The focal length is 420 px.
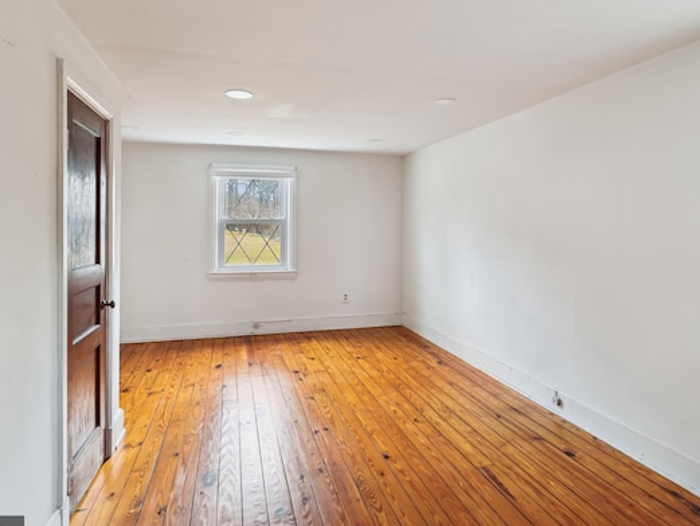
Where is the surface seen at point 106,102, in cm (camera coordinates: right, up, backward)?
(-140, 92, -245)

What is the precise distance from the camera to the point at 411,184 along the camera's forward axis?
218 inches

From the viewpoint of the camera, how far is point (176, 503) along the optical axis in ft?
6.92

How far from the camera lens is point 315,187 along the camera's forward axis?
5.53m

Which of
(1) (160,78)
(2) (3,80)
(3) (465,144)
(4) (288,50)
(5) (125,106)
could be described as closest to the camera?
(2) (3,80)

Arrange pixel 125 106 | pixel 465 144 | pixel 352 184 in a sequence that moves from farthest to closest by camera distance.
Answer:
pixel 352 184, pixel 465 144, pixel 125 106

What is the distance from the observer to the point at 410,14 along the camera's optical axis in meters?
1.84

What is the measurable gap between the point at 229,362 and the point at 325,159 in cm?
282

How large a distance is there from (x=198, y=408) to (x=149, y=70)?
7.75ft

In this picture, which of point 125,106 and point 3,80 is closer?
point 3,80

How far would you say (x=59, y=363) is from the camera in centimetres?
186

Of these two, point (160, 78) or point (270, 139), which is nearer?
point (160, 78)

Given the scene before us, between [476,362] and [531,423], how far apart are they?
3.87ft

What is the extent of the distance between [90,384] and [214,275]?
300cm

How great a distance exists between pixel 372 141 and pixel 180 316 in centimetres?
314

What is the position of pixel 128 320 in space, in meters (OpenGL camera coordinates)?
(-2.61, -0.68, -5.04)

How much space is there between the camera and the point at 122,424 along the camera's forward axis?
287 centimetres

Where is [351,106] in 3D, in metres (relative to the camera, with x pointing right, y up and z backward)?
(0.01, 1.24, -3.32)

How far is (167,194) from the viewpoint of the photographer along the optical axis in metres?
5.07

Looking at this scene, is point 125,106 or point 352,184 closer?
point 125,106

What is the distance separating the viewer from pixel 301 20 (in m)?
1.92

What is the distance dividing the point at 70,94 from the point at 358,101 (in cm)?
186

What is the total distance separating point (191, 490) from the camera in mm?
2212
